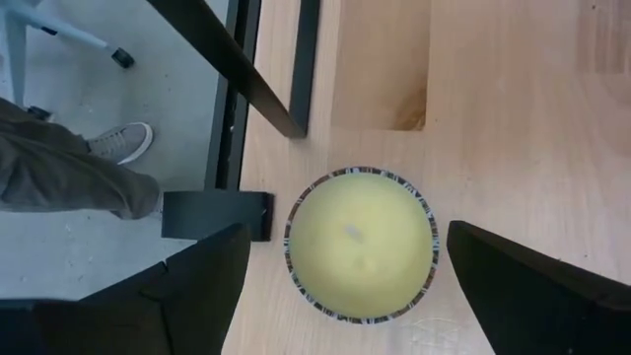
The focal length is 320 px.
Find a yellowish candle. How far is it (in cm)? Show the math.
Location: (362, 243)
Edges: (361, 167), (361, 323)
Apparent span = 323 − 167 = 156 px
Real span ≈ 5.8 cm
Distance from the camera = focal length × real span ÷ apparent span = 320 × 5.8 ÷ 156 = 11.9 cm
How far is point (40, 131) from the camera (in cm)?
82.1
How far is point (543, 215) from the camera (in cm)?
14.2
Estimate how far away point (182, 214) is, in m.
0.169
